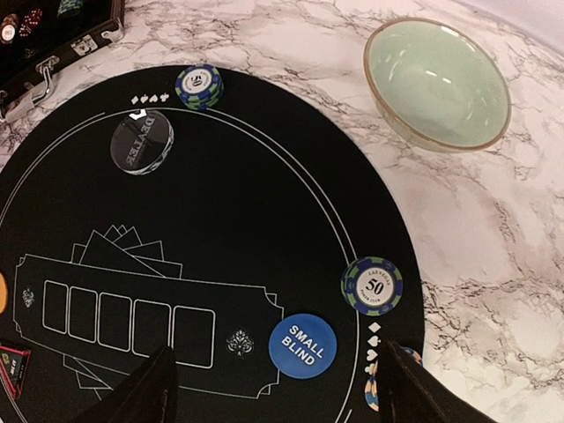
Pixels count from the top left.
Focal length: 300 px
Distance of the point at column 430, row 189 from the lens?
22.6 cm
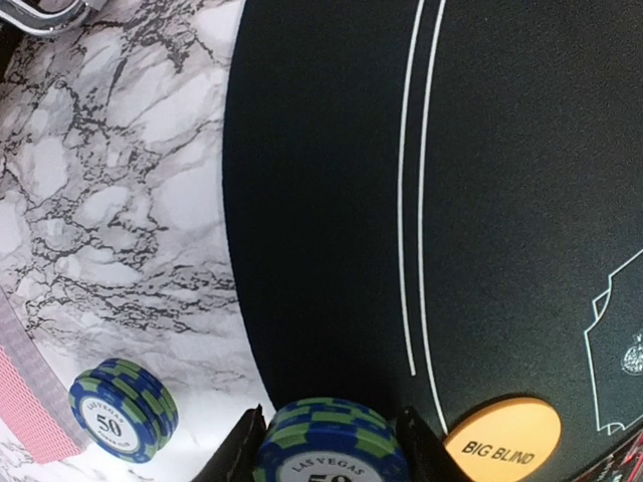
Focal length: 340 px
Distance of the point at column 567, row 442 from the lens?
9.9 cm
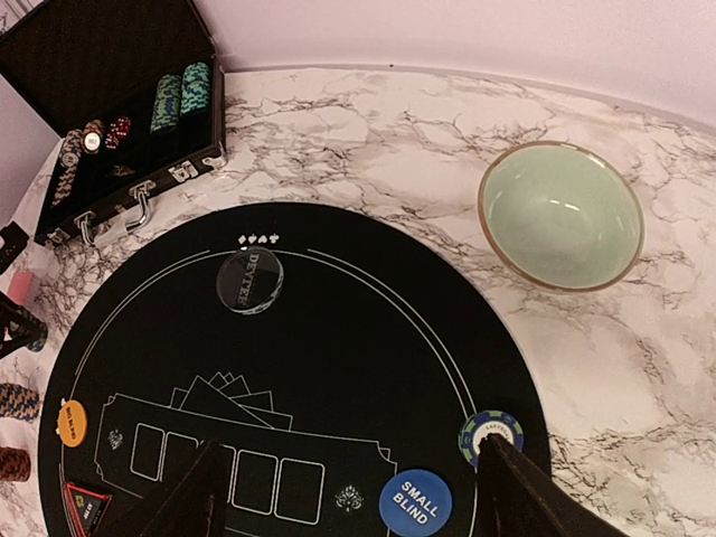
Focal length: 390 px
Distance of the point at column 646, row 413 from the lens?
20.9 cm
